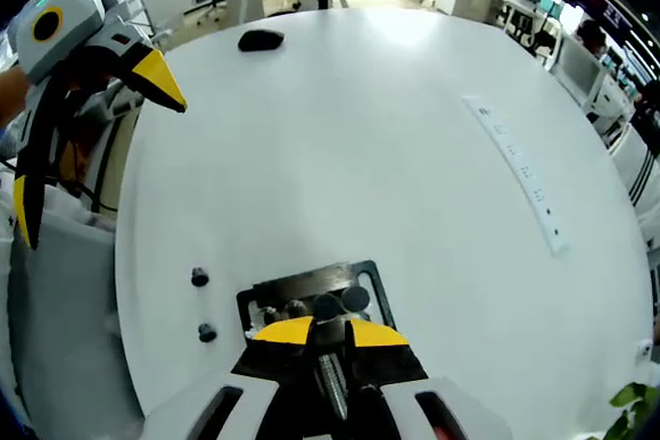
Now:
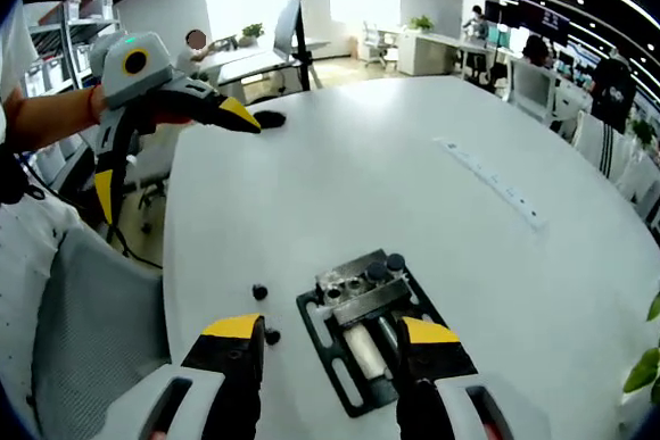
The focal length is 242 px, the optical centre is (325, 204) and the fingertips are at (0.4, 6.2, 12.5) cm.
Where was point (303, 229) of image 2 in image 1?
[266, 202]
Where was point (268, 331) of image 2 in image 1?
[203, 327]
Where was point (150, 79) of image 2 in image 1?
[70, 38]
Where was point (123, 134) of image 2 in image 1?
[46, 113]
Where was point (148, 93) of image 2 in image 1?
[72, 54]
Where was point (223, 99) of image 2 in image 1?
[147, 53]
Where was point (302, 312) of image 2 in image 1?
[241, 310]
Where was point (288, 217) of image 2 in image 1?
[252, 182]
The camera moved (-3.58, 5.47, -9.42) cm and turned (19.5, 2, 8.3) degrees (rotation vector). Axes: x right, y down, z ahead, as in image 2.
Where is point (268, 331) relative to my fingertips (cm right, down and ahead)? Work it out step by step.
In image 1: (203, 327)
Lens distortion: too large to triangulate
Depth ≈ 22.5 cm
Right of the camera ≈ -6.1 cm
Down from the camera ≈ 13.4 cm
From the fingertips = (right, down, depth) − fingertips = (-6.1, 13.4, 22.5) − (0.4, 6.2, 12.5) = (-6.5, 7.2, 10.0) cm
Between the fingers? no
